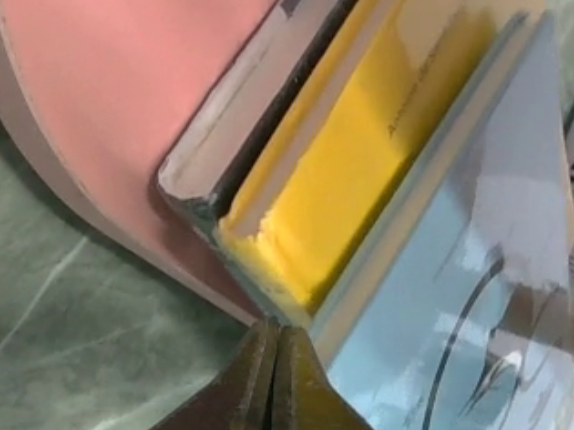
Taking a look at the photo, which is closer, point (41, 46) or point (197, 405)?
point (197, 405)

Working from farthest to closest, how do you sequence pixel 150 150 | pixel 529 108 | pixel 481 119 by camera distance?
pixel 529 108 → pixel 481 119 → pixel 150 150

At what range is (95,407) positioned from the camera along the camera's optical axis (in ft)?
0.69

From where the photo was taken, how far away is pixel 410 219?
180 mm

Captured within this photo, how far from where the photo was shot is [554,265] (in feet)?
0.94

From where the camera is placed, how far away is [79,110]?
0.500 ft

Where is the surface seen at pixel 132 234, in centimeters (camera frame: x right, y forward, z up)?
(-3.7, 17.0, -0.5)

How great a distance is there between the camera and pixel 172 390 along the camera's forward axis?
23.5 cm

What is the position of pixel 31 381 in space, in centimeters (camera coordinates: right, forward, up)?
(-6.8, 19.0, -4.5)

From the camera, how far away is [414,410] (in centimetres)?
20.1

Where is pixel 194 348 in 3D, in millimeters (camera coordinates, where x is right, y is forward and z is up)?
(-31, 239, -45)

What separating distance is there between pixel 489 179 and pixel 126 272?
4.33 inches

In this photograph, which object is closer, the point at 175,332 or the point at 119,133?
the point at 119,133

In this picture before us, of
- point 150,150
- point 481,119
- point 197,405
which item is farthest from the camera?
point 481,119

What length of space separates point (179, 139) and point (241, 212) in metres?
0.03

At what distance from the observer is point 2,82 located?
0.14 metres

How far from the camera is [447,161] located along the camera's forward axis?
0.19m

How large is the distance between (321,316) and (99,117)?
0.07 m

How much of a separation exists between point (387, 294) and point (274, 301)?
2.8 centimetres

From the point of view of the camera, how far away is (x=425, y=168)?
189mm

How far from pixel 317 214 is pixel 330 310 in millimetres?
24

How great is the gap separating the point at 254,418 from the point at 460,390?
0.494 ft

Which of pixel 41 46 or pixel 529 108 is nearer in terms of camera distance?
pixel 41 46
